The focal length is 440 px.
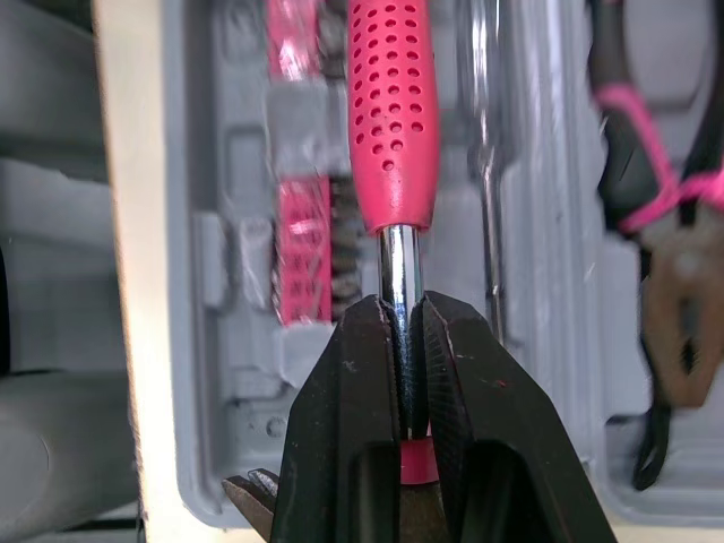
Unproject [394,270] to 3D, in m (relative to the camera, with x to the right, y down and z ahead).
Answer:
(0.007, 0.000, 0.099)

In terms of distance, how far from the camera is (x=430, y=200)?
107 millimetres

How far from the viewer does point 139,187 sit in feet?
0.522

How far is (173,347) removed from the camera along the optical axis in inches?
5.56

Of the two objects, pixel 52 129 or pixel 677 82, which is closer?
pixel 677 82

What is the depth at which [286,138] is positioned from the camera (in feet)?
0.461

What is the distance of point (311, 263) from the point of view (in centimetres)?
14.1

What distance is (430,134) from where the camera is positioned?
0.356ft

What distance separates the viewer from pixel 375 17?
11.7cm

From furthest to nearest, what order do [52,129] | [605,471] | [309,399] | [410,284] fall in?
[52,129] → [605,471] → [410,284] → [309,399]

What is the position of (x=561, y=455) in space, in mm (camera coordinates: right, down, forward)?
(26, 24, 57)

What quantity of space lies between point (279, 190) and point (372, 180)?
4.5 cm

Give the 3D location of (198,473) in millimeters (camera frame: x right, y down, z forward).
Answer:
(-53, 64, 141)

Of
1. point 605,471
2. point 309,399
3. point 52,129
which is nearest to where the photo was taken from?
point 309,399

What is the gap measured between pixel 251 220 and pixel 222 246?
13 mm

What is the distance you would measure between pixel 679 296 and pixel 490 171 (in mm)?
69

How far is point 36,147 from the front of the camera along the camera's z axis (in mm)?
273

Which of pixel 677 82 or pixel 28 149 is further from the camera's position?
pixel 28 149

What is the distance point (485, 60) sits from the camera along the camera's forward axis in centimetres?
14.2

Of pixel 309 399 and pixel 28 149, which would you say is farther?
pixel 28 149

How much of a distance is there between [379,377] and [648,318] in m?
0.110

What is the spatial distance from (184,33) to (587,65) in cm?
13.0
